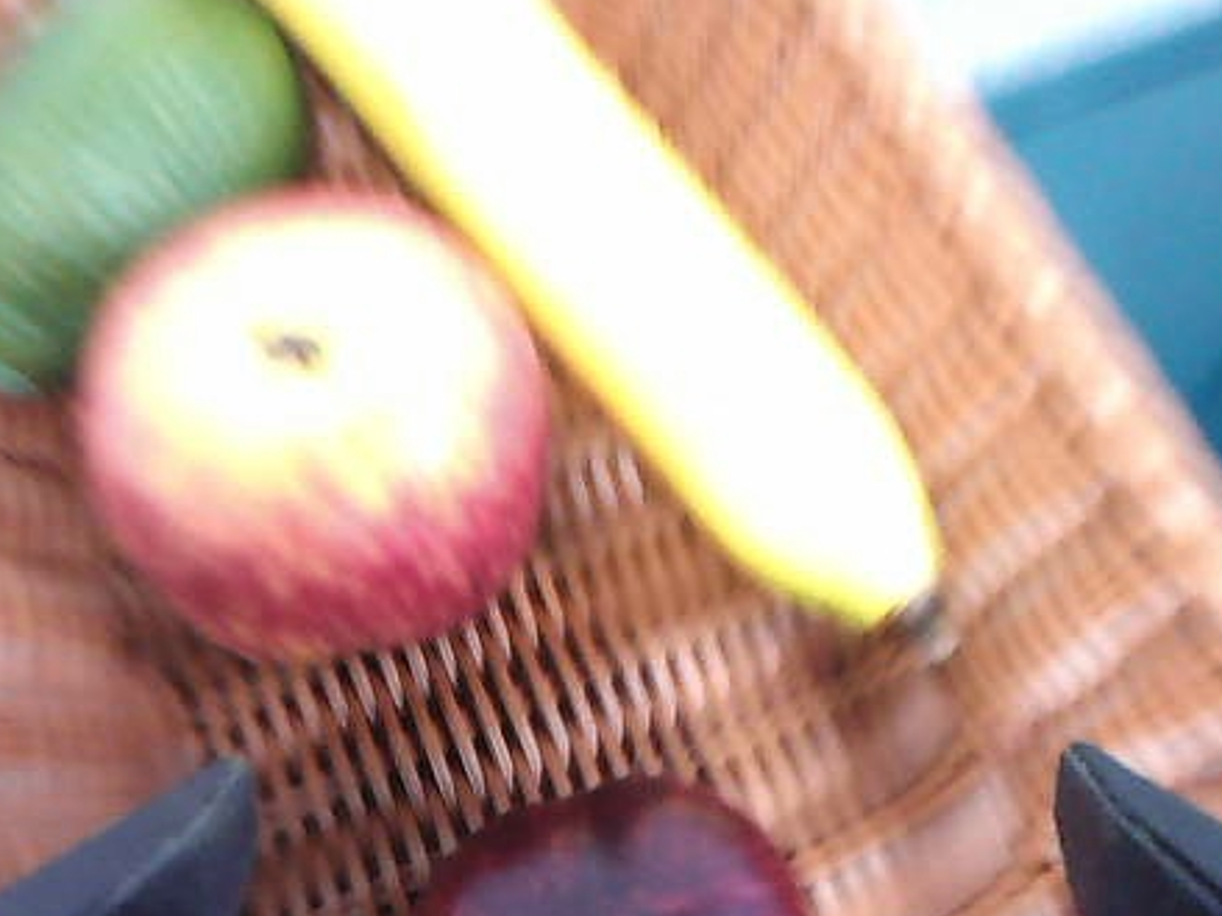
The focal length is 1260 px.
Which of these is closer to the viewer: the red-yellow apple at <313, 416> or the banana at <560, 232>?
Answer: The red-yellow apple
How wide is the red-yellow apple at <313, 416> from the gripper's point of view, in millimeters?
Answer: 67 mm
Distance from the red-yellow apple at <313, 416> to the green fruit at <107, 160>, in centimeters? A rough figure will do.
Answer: 7 cm
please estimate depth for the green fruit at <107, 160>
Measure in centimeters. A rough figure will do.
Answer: 21 cm
